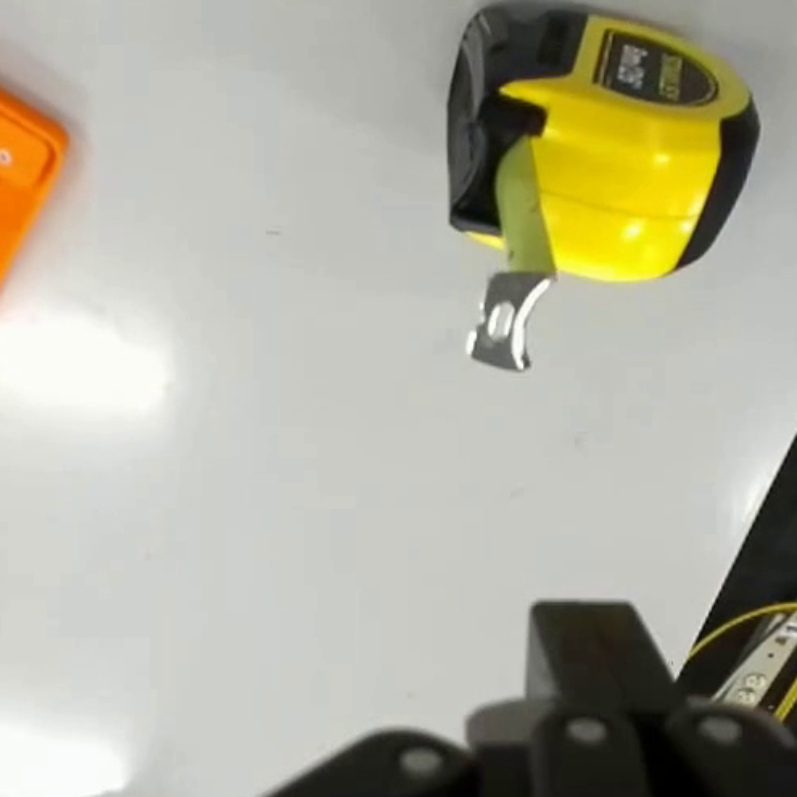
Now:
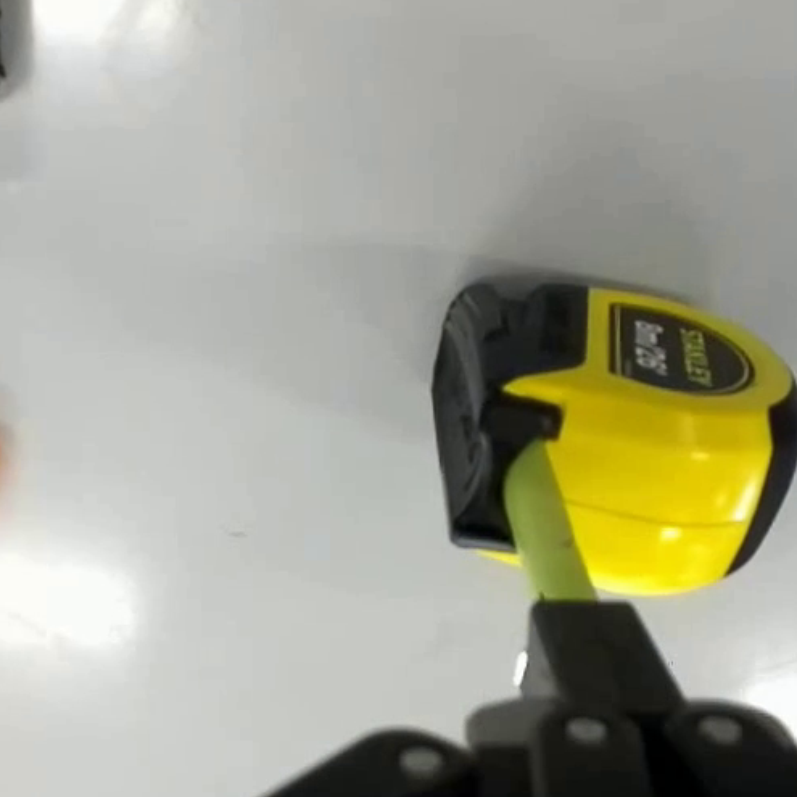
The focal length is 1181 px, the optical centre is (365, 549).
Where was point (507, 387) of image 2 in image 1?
[503, 89]
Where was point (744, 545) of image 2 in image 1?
[694, 238]
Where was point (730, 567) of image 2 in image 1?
[682, 259]
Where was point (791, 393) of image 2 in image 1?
[745, 111]
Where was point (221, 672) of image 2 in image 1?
[254, 358]
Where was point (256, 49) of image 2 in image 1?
out of view
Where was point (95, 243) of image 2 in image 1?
out of view
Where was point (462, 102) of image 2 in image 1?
out of view
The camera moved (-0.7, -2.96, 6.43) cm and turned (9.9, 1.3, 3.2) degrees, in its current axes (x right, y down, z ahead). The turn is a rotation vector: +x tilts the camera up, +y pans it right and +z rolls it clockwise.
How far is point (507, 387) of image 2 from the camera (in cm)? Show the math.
Same point in image 1: (503, 89)
Lens distortion: small
Corrected for the turn = (503, 89) rotated by (-9.9, -1.3, -3.2) degrees = (451, 306)
Shift in y = 306 - 387 = -81 px
Pixels from centre = 306 - 549 = -243 px
Depth = (focal length * move down - pixels from centre * move ahead) / shift = (1181 * (-2.96) - (-243) * 6.43) / (-81) = (-3495.76 - (-1562.49)) / (-81) = -1933.27 / (-81) = 23.9 cm
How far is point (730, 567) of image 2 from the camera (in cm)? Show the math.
Same point in image 1: (682, 259)
Lens distortion: small
Corrected for the turn = (682, 259) rotated by (-9.9, -1.3, -3.2) degrees = (635, 454)
Shift in y = 454 - 567 = -113 px
Pixels from centre = 454 - 549 = -95 px
Depth = (focal length * move down - pixels from centre * move ahead) / shift = (1181 * (-2.96) - (-95) * 6.43) / (-113) = (-3495.76 - (-610.85)) / (-113) = -2884.91 / (-113) = 25.5 cm
